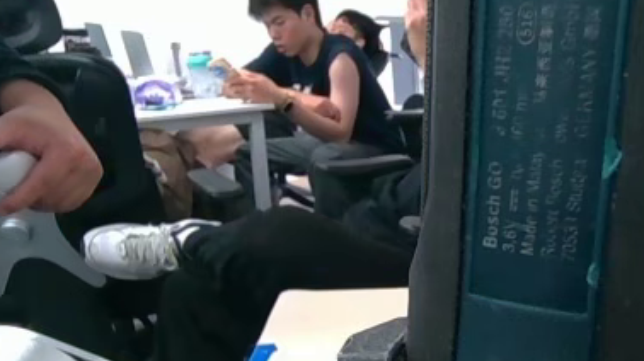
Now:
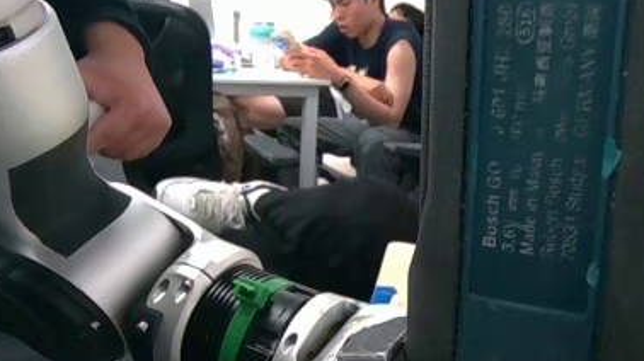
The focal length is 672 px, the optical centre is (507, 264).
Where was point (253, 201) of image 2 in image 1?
[182, 241]
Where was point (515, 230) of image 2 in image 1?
moved
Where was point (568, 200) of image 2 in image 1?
moved
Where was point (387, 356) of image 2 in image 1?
on the gripper
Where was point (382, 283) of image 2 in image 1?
[265, 340]
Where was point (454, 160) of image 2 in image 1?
on the gripper
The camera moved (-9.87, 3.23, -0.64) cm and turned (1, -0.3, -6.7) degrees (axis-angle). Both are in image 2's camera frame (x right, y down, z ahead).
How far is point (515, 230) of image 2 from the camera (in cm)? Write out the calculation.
In image 1: it moved, so can't triangulate
Depth by eye ≈ 6.6 cm
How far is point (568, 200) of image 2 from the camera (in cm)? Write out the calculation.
In image 1: it moved, so can't triangulate
Depth by eye ≈ 6.4 cm
